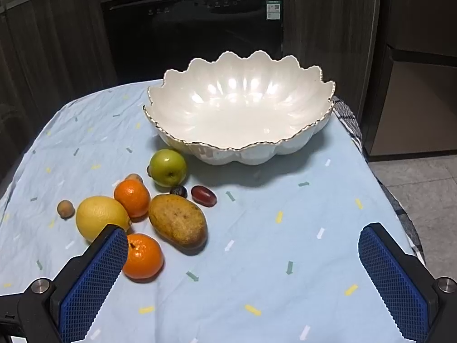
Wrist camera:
Prompt: Is the lone brown longan closer to the left or right edge of the photo?
Response: left

Prompt: If the lemon shifted slightly right in the frame, would the horizontal distance between the lemon and the mango shrink?
Response: yes

Prompt: If the robot finishes with the green apple and moves on to the lone brown longan, is its sideways motion in the image to the right or left?
Response: left

Prompt: If the photo were rotated 180 degrees, would the lemon be to the left or right of the mango?
Response: right

